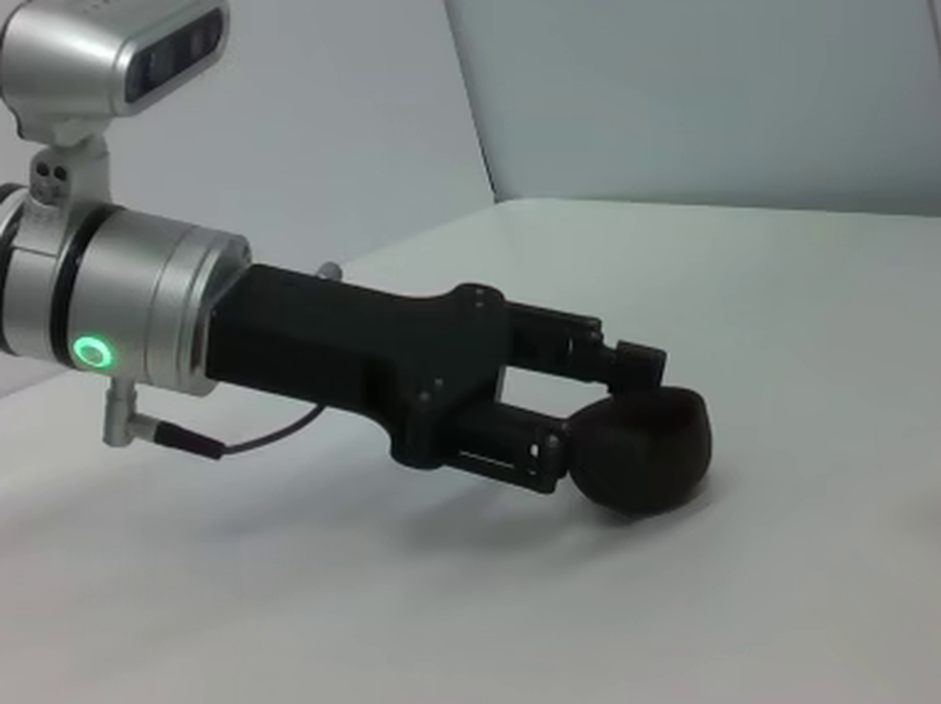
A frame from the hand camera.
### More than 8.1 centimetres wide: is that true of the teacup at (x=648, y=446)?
no

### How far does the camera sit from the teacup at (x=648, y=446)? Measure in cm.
47.0

